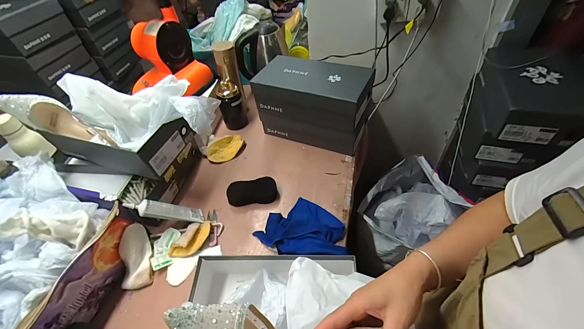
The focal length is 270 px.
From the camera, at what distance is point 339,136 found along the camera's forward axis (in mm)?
705

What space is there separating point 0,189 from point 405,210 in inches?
36.81

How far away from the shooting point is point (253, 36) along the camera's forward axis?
2.836 ft

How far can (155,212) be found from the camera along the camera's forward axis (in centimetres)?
59.0

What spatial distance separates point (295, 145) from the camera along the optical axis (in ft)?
2.708

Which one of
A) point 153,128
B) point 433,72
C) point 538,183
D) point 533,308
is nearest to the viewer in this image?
point 533,308

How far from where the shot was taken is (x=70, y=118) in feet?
1.984

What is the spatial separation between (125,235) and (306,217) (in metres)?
0.395

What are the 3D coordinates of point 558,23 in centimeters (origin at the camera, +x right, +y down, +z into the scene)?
(72.2, -38.0, 72.7)

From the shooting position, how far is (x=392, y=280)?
1.059 ft

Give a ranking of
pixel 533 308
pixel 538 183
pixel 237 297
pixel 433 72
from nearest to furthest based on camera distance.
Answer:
1. pixel 533 308
2. pixel 538 183
3. pixel 237 297
4. pixel 433 72

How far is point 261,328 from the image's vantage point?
1.024ft

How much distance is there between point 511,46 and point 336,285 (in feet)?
2.802

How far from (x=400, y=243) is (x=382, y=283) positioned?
0.356m

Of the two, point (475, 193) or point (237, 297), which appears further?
point (475, 193)

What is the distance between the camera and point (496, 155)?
728mm

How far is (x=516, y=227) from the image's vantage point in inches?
10.15

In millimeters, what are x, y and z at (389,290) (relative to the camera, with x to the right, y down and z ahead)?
(113, 146, 314)

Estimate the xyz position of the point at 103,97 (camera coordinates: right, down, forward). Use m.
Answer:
(-0.416, -0.148, 0.593)

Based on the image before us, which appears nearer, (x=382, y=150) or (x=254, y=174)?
(x=254, y=174)

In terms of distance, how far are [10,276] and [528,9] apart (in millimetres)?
1273

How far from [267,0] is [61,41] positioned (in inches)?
30.71

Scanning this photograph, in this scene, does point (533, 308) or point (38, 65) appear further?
point (38, 65)
